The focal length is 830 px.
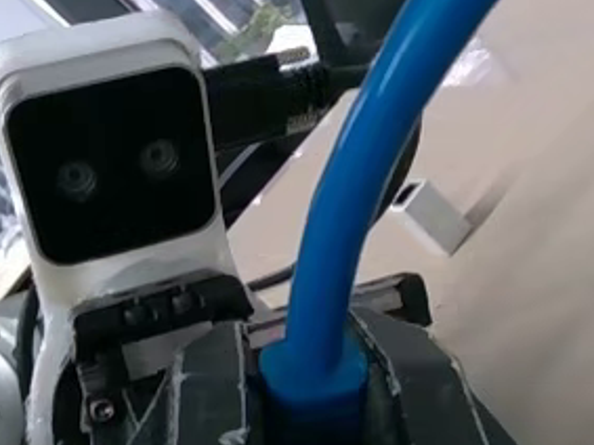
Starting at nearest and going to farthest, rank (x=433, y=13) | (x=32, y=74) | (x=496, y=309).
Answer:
1. (x=433, y=13)
2. (x=32, y=74)
3. (x=496, y=309)

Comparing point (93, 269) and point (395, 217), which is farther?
point (395, 217)

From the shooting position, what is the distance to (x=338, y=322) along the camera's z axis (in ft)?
0.253

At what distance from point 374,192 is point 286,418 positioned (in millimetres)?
24

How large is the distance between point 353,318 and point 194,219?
10.6cm

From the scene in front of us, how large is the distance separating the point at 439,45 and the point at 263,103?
0.443ft

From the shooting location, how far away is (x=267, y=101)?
0.199 meters

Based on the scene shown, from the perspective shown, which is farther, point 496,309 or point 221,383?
point 496,309

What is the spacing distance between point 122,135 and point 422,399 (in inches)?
4.61

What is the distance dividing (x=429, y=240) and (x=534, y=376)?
0.395 feet

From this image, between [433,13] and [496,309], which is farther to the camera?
[496,309]

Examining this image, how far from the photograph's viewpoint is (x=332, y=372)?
0.079m

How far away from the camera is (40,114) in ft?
0.549

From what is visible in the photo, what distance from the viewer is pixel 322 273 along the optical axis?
0.074 meters

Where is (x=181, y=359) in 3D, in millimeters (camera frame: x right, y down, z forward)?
(-11, 13, 79)

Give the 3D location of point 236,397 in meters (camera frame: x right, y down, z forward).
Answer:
(-0.006, 0.016, 0.074)

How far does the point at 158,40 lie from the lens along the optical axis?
17.5cm

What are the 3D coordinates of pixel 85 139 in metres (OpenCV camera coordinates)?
(-0.045, -0.018, 0.173)

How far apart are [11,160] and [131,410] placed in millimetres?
58

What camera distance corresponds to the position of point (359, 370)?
0.079 metres

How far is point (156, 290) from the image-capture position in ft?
0.584

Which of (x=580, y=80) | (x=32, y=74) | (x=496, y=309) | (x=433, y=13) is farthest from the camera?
(x=580, y=80)

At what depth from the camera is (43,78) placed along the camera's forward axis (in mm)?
166
